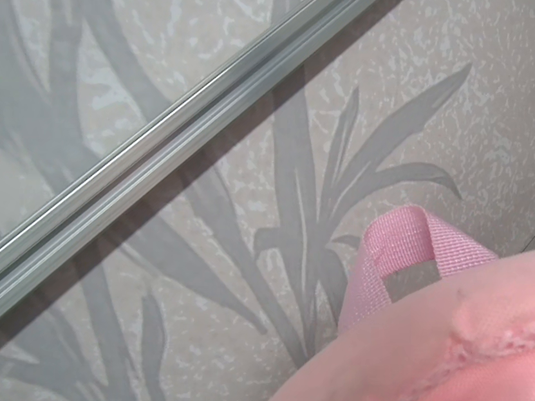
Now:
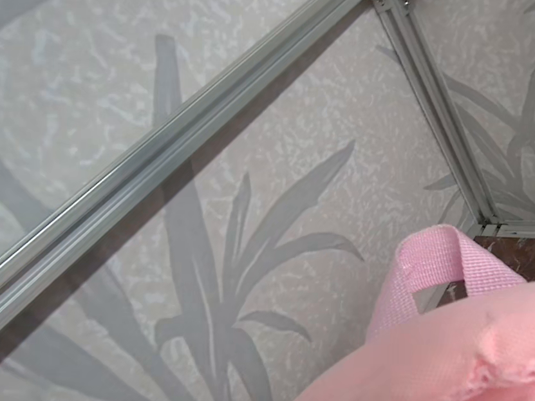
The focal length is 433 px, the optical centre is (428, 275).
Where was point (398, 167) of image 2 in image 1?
[513, 100]
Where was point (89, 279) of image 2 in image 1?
[199, 177]
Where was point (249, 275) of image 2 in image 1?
[346, 196]
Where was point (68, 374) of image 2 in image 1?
[175, 267]
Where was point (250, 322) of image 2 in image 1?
[342, 245]
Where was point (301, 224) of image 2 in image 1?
[404, 151]
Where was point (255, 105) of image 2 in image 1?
[374, 11]
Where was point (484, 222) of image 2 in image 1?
out of view
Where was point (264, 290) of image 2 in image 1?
[359, 215]
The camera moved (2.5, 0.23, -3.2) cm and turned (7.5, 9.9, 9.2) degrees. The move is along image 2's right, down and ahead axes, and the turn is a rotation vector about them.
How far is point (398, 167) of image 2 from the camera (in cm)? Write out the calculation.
In image 1: (513, 100)
Lens distortion: small, but non-square pixels can throw off triangulation
Estimated depth ≈ 63.5 cm
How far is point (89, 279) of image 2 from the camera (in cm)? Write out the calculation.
In image 1: (199, 177)
Lens distortion: small, but non-square pixels can throw off triangulation
Estimated depth ≈ 36.3 cm
